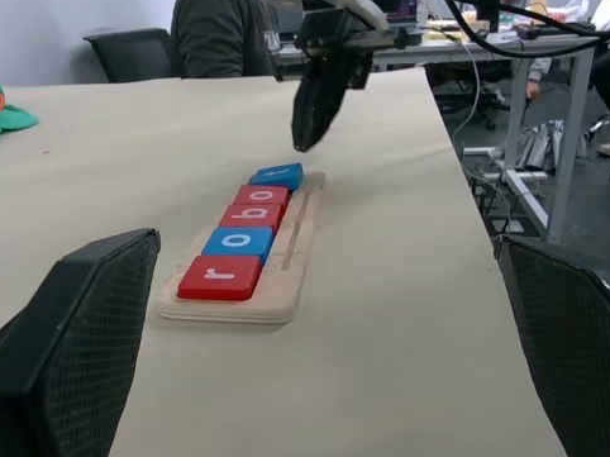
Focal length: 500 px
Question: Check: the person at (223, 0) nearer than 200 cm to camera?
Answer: yes

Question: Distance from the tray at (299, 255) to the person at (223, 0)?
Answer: 84.4 cm

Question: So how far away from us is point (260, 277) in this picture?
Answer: 21.5 cm

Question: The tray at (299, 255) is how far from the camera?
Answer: 23.2 cm

